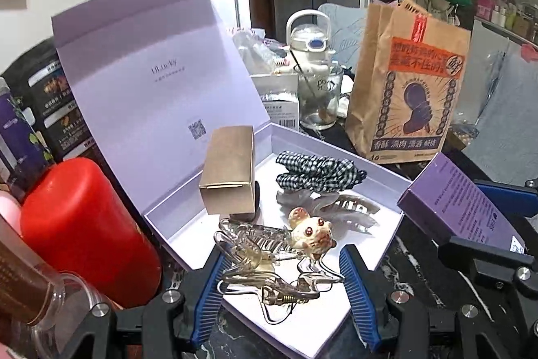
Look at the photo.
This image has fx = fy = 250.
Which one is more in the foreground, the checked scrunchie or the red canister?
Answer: The red canister
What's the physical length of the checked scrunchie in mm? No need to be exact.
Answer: ~82 millimetres
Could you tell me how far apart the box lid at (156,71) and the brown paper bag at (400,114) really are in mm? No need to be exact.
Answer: ~321 millimetres
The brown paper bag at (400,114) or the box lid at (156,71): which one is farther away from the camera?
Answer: The brown paper bag
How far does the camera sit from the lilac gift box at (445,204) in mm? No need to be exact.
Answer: ~110 millimetres
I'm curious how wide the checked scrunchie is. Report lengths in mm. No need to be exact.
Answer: ~35 millimetres
